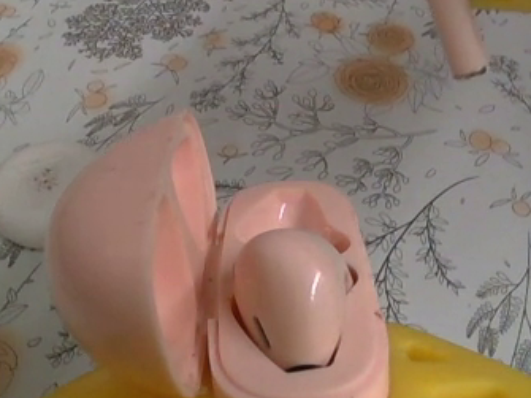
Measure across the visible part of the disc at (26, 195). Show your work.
Real size ~ 4.3 cm
Edge pixels: (4, 237), (56, 143)
Apparent size = sqrt((56 - 4)**2 + (237 - 143)**2) = 107 px
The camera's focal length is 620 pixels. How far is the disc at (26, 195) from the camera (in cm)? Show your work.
Distance = focal length * real size / apparent size = 620 * 4.3 / 107 = 24.9 cm
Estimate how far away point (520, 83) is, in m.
0.33
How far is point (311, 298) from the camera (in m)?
0.07
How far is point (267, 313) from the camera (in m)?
0.07
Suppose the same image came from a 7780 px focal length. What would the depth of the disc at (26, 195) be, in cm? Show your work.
Distance = focal length * real size / apparent size = 7780 * 4.3 / 107 = 312.7 cm
